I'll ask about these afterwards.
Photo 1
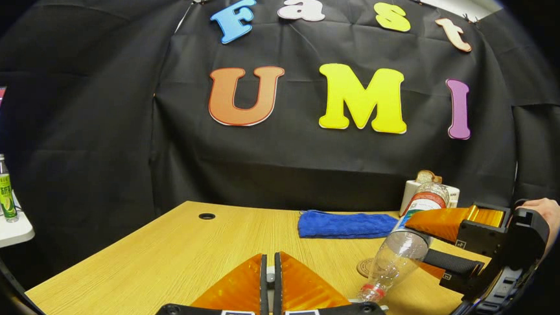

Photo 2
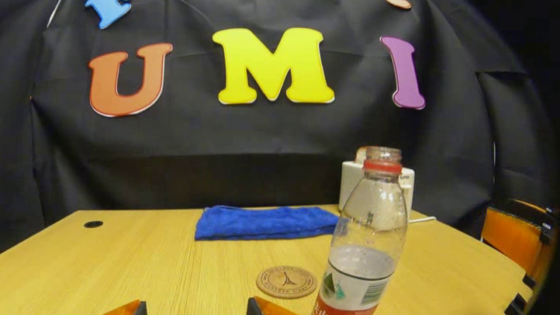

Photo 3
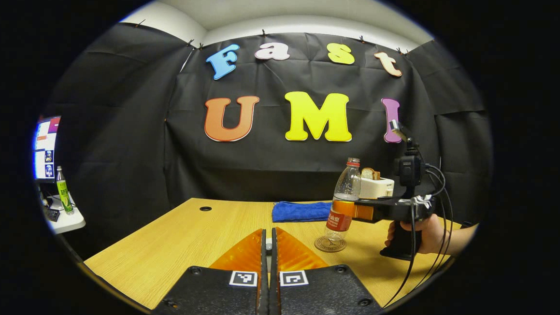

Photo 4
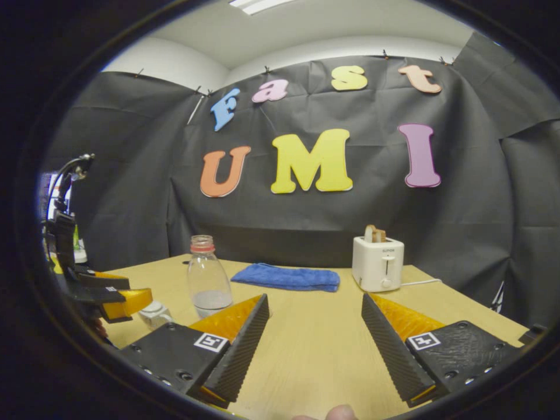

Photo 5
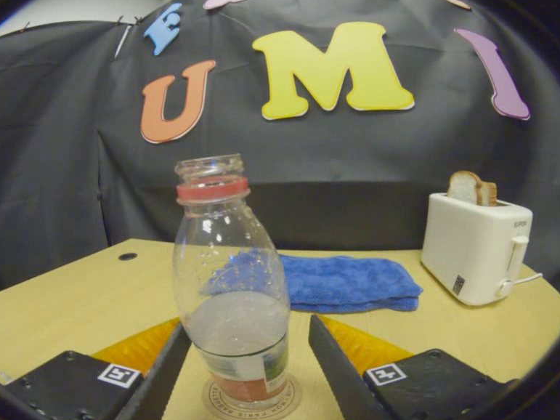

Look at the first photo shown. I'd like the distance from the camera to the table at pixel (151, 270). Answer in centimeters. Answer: 26.7 cm
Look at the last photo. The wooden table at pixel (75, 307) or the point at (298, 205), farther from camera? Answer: The point at (298, 205)
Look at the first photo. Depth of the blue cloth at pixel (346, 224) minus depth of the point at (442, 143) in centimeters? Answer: -9.6 cm
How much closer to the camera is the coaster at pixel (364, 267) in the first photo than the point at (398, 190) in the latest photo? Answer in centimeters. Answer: 12.9 cm
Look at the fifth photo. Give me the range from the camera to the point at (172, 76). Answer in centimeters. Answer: 68.6 cm
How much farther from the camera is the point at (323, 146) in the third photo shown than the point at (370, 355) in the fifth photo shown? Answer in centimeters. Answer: 63.4 cm
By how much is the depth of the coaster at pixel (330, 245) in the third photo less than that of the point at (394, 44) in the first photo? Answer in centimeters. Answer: 33.7 cm
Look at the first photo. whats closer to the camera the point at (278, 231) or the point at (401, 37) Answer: The point at (278, 231)
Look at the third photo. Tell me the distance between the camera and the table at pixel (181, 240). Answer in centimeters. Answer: 29.1 cm
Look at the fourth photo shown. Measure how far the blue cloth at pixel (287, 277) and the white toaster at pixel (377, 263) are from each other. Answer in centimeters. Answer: 30.9 cm
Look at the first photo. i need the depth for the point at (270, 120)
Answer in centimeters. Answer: 74.8 cm
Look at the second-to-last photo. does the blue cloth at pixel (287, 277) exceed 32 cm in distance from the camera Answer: Yes
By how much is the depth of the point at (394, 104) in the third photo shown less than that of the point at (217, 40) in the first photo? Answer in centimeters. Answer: 13.3 cm
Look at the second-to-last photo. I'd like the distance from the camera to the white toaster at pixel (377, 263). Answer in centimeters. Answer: 43.5 cm
